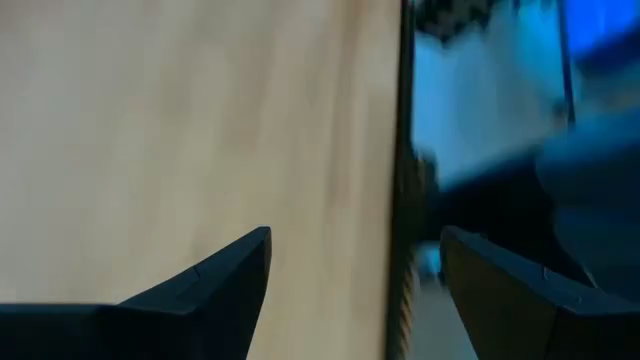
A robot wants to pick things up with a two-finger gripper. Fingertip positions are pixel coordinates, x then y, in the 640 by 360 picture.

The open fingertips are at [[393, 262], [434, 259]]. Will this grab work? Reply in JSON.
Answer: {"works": false, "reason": "misses"}

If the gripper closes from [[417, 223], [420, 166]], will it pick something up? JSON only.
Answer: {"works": false, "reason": "too_narrow"}

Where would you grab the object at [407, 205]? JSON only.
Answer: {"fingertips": [[390, 187], [438, 204]]}

